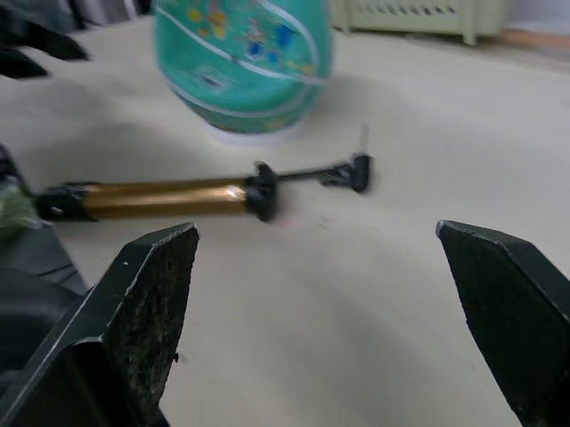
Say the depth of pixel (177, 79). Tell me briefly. The depth is 327 mm.
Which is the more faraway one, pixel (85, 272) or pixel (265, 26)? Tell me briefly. Pixel (265, 26), it's more distant.
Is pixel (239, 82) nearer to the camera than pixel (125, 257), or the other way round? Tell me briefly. Pixel (125, 257) is in front.
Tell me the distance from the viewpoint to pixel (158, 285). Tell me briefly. Its depth is about 73 mm.
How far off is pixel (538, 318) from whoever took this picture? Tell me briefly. About 62 mm from the camera.
